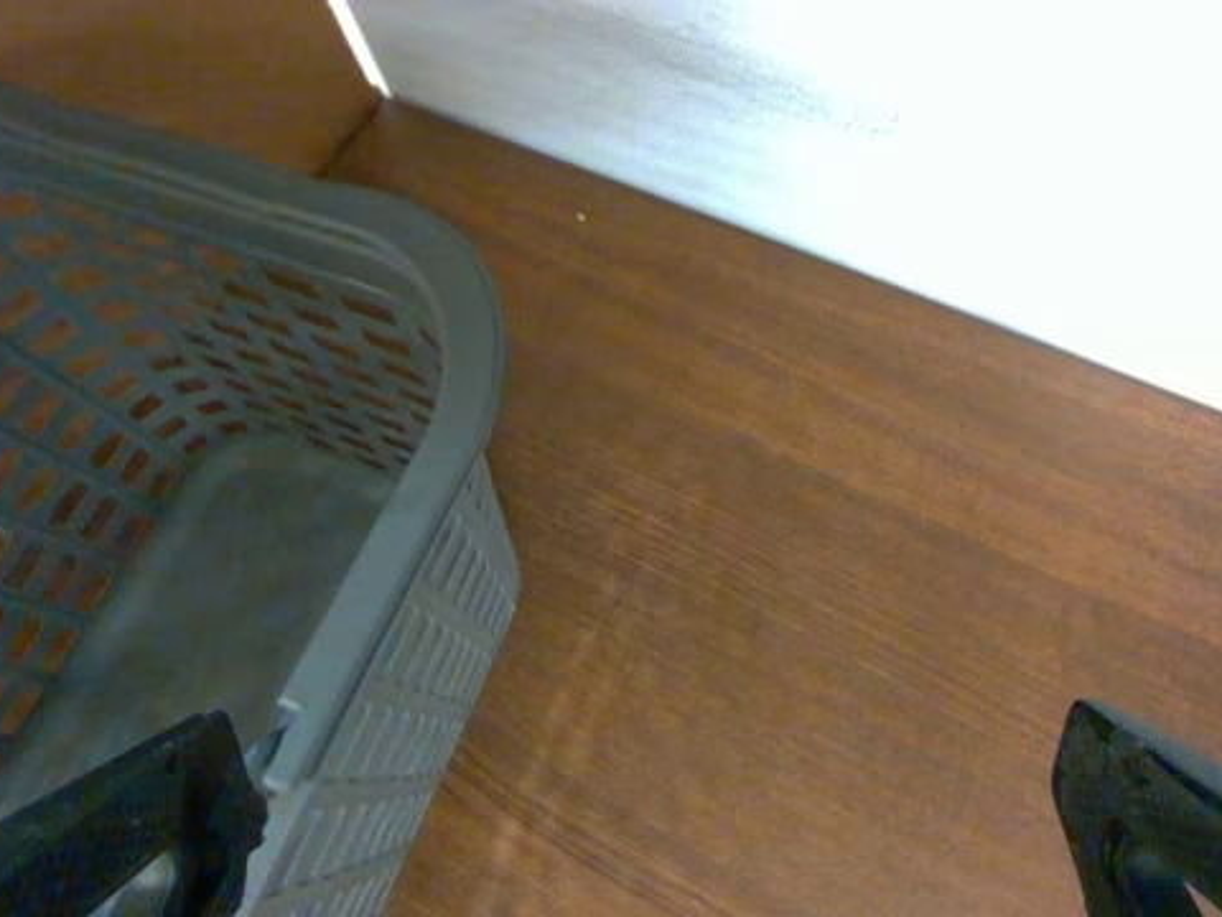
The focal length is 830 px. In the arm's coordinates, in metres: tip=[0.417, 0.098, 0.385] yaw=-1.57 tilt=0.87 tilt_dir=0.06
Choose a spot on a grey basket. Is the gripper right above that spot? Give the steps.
Grey basket: at (171, 334)
Where the gripper would land: (697, 804)
Gap right in the image ~ -0.271 m
Gap up in the image ~ 0.221 m
Image right, in the arm's axes = (cos(yaw), sin(yaw)) = (cos(-1.57), sin(-1.57)) = (0.001, -1.000)
Image up, in the arm's axes = (-sin(yaw), cos(yaw)) = (1.000, 0.001)
Move = gap right * image right + gap up * image up = -0.271 * (0.001, -1.000) + 0.221 * (1.000, 0.001) = (0.221, 0.271) m
Goal = tip + move = (0.417, 0.098) + (0.221, 0.271) = (0.638, 0.369) m
Distance to move = sqrt(0.221**2 + 0.271**2) = 0.350 m
Lined up (within 0.02 m)? 0.350 >= 0.02, so no
